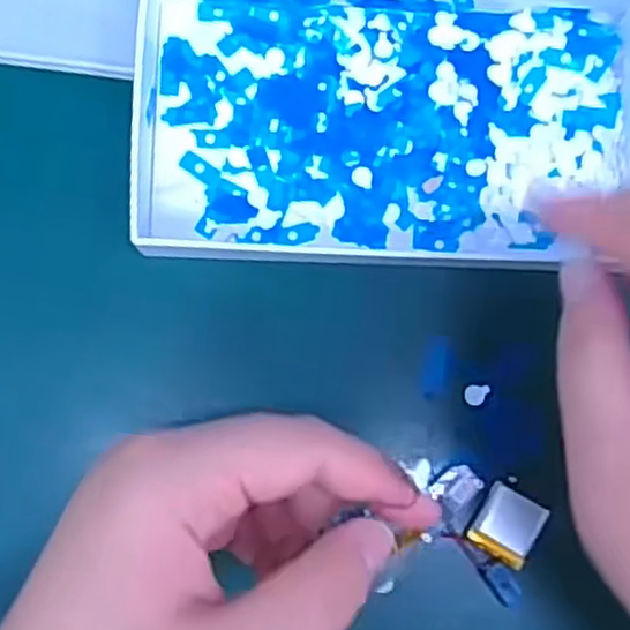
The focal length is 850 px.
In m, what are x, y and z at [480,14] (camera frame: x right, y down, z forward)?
(0.061, -0.110, 0.307)

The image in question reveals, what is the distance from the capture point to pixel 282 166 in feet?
0.99

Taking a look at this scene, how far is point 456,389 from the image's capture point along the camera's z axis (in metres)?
0.30

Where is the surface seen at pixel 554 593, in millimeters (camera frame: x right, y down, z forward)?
(81, 94, 288)

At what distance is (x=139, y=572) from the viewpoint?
187 millimetres

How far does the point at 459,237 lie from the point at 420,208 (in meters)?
0.02

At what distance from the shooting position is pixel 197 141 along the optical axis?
0.30 metres

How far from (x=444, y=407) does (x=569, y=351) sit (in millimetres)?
81

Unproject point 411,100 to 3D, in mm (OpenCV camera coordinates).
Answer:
(35, -77, 302)

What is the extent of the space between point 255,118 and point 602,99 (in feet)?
0.41

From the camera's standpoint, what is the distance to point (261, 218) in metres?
0.30

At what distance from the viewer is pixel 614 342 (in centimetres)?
22.2

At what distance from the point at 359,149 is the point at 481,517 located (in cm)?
13.5

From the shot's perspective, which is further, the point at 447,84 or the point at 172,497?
the point at 447,84

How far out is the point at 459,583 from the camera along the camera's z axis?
288 mm

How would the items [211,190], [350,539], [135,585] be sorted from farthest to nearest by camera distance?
[211,190] > [350,539] > [135,585]

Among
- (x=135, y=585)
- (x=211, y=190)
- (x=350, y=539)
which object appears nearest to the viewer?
(x=135, y=585)

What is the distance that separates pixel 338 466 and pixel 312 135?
0.14m

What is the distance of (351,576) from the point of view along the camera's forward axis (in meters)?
0.20

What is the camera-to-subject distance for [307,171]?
301 mm

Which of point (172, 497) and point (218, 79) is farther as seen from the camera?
point (218, 79)

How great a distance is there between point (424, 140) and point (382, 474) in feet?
0.45

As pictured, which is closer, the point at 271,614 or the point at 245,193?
the point at 271,614
